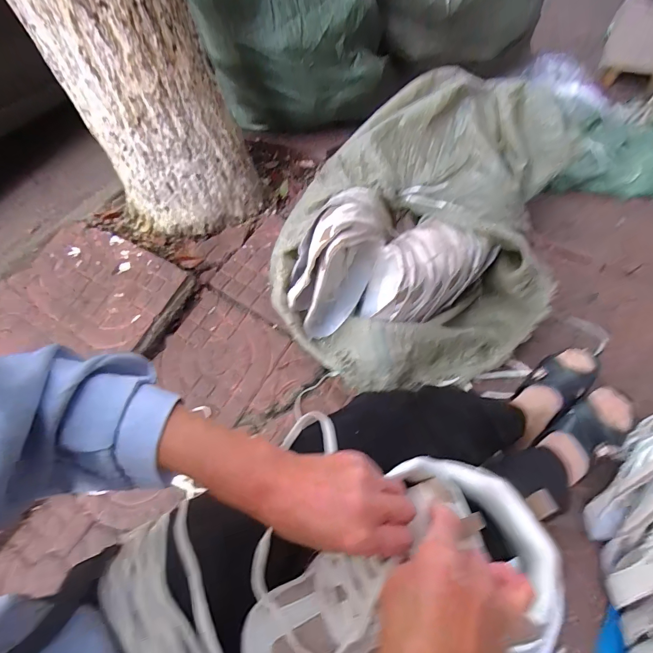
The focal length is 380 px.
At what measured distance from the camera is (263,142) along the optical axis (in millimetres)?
1232

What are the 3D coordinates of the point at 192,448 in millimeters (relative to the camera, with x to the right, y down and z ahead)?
(-97, 88, 272)

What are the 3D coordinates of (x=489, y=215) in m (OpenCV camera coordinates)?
(0.301, -0.205, 0.694)

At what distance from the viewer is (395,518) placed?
0.26 meters

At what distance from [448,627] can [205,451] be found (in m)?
0.18

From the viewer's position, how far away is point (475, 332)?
0.74 meters

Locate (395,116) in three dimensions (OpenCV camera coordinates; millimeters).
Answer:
(147, -451, 806)

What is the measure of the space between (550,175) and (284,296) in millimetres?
669

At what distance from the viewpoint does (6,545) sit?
0.73m

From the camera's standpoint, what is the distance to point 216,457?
27.3cm

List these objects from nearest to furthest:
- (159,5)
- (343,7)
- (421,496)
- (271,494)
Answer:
(271,494) < (421,496) < (159,5) < (343,7)

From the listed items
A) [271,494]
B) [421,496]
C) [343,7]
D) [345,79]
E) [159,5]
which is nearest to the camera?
[271,494]

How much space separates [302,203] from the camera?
2.630 ft

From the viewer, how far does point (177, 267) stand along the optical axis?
34.46 inches

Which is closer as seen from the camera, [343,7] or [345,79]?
[343,7]

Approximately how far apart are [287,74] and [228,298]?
679 millimetres

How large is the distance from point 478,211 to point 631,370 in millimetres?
436

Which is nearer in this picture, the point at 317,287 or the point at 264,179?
the point at 317,287

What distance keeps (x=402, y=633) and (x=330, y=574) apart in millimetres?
102

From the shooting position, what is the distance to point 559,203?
3.334 feet

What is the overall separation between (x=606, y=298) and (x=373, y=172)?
0.57 m

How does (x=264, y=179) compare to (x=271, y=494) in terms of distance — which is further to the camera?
(x=264, y=179)

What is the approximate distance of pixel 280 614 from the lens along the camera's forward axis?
28.6cm
